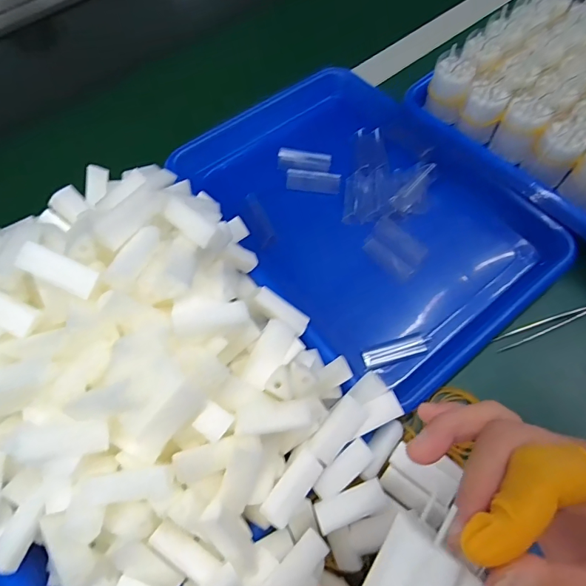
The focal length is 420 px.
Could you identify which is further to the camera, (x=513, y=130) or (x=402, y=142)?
(x=402, y=142)

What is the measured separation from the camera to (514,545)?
0.146 metres

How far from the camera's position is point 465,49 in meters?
0.421

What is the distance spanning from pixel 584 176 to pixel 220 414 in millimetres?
372

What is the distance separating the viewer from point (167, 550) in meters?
0.241

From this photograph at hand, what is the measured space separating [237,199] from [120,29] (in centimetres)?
165.5

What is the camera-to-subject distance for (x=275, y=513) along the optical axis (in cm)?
24.8

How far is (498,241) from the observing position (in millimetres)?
396

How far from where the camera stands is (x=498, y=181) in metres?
0.400

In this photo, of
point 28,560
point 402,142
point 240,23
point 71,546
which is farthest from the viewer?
point 240,23

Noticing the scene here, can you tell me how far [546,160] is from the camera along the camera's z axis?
37.4 cm

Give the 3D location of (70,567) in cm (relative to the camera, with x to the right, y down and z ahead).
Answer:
(-11.8, 14.6, 22.3)

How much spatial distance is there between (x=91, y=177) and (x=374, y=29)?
1.269 meters

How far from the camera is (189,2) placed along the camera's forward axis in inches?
67.07

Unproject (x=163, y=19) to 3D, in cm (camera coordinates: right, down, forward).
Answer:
(-53.2, -112.9, 170.6)

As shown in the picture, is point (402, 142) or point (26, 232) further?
point (402, 142)

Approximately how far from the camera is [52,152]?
1700 mm

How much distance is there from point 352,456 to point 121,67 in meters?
1.912

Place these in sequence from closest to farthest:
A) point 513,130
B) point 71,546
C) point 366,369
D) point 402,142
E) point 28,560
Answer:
point 71,546 → point 28,560 → point 366,369 → point 513,130 → point 402,142

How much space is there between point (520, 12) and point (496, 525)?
51.3 cm

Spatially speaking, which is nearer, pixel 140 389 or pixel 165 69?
pixel 140 389

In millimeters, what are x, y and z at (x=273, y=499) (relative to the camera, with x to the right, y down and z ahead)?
(-12, 124, 250)

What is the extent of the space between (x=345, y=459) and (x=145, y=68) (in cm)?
192.9
